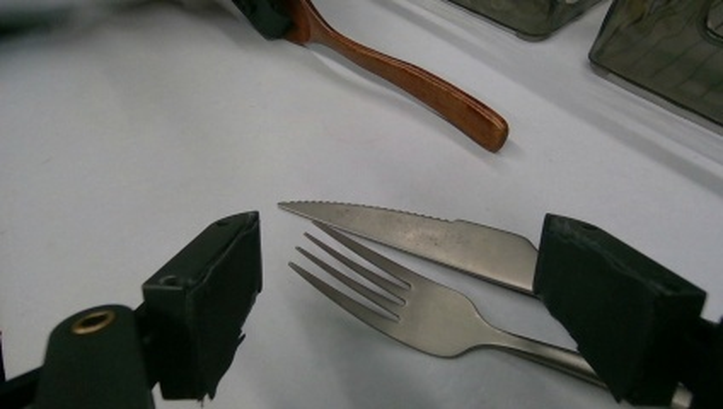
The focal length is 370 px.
<question>Is the gap between the camera and the spot at pixel x=19, y=40 smaller than 5 in? True or false?</question>
<answer>false</answer>
<question>what is distance between the spot at pixel x=60, y=154 and the metal knife located at x=427, y=232</question>
<answer>7.6 in</answer>
<question>How far into the scene is the metal fork located at x=401, y=302, counting from the camera?</question>
<answer>4.9 in</answer>
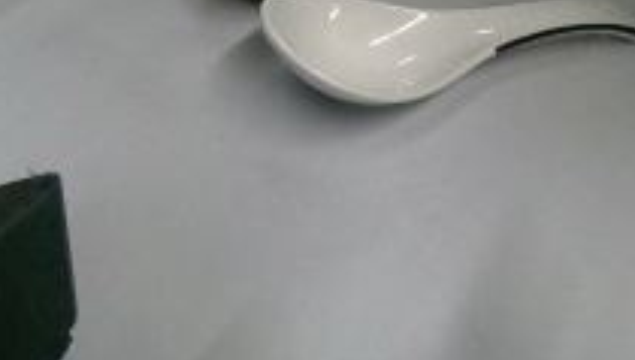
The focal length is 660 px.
<question>Is the gap between the camera and the white ceramic spoon located at x=403, y=43 smaller than 4 in? True or false?</question>
<answer>false</answer>
<question>what is distance between the white ceramic spoon located at x=403, y=43 and the spot at pixel x=210, y=234</question>
<answer>2.9 in</answer>
<question>How far into the scene is the spot at pixel x=134, y=234, counting from the camera?</question>
<answer>5.7 in</answer>
